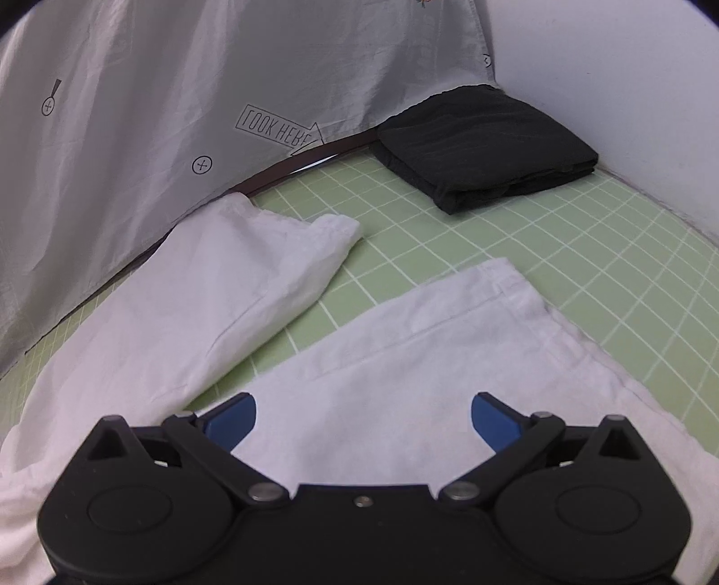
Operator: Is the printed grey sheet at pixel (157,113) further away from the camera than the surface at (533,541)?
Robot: yes
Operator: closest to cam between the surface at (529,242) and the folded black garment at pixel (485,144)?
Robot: surface at (529,242)
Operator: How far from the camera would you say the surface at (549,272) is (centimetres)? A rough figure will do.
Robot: 27
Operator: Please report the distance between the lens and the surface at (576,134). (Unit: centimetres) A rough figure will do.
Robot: 38
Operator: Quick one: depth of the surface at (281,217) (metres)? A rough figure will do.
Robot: 0.40
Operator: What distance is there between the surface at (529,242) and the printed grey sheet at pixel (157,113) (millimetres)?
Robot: 501
